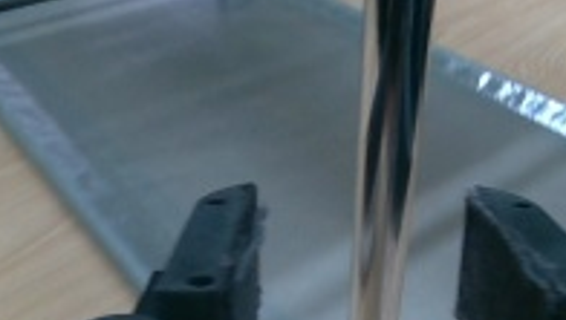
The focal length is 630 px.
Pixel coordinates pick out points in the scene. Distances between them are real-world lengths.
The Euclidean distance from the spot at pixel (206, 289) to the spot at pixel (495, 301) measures 1.7 in.
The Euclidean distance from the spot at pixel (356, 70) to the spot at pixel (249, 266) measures 13.7 in.
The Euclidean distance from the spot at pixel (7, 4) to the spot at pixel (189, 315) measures 20.1 in.
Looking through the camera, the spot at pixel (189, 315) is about 2.8 in away.
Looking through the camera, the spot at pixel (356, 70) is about 16.6 in away.
